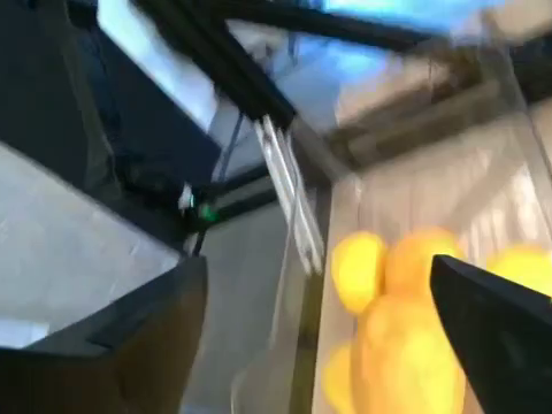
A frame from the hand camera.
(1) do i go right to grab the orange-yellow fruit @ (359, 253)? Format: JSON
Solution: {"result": true}
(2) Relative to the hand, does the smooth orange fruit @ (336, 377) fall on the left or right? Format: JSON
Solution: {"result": "right"}
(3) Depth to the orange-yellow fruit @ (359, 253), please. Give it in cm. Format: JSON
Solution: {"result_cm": 27.8}
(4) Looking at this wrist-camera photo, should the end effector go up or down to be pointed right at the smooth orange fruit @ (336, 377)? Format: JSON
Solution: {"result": "down"}
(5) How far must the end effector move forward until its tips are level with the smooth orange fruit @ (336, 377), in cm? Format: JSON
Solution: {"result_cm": 9.3}
